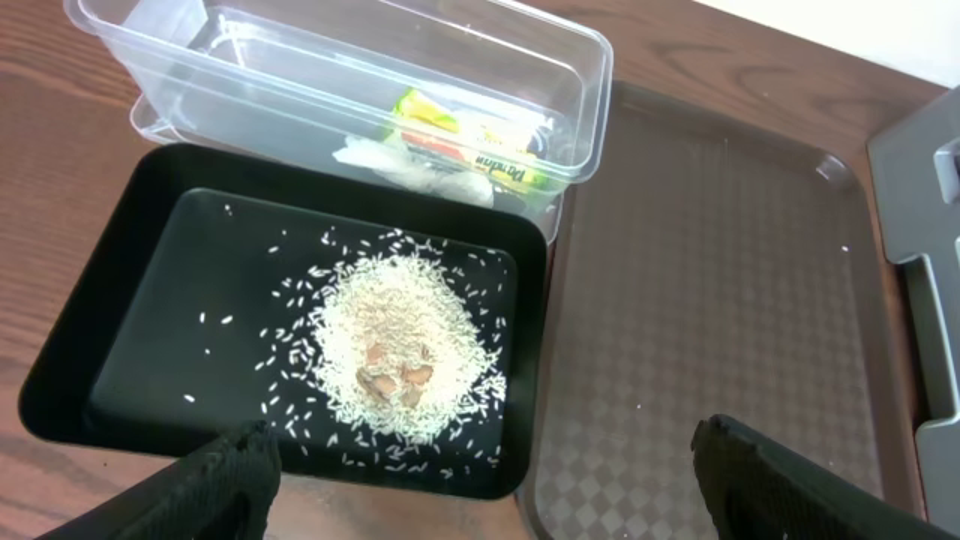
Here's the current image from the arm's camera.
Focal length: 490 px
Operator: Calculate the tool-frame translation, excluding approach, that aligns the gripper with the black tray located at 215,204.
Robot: left: 19.0 centimetres, down: 3.7 centimetres
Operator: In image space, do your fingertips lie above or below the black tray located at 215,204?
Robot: below
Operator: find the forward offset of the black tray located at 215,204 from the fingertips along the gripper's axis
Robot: 25.8 centimetres
